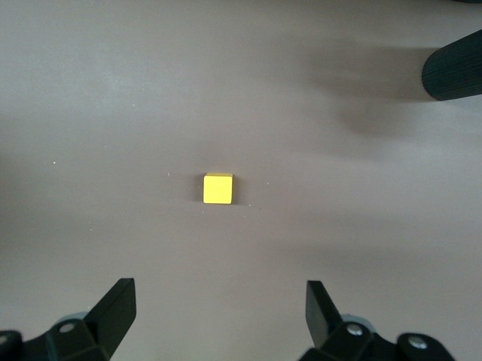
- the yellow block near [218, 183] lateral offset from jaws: Left by 0.03m.
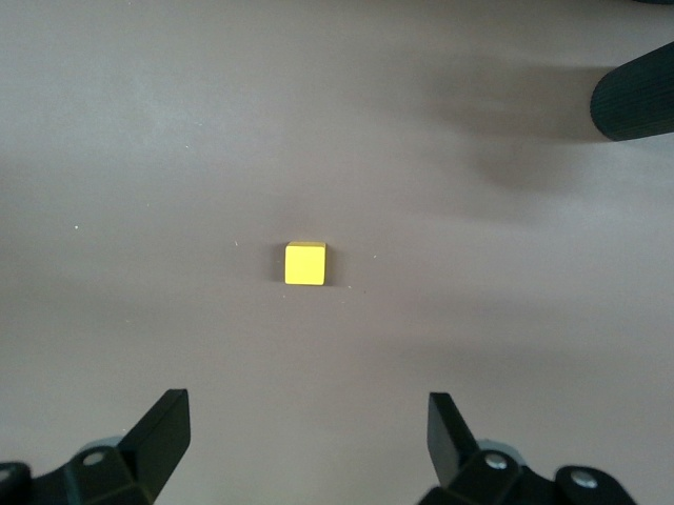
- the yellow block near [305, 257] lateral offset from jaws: Left by 0.03m.
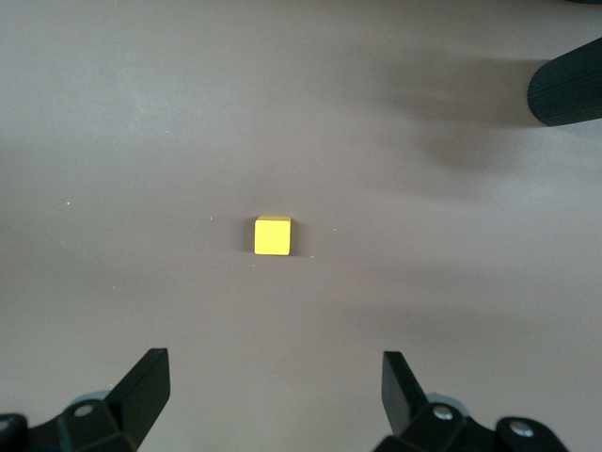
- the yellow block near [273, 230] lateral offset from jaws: Left by 0.03m.
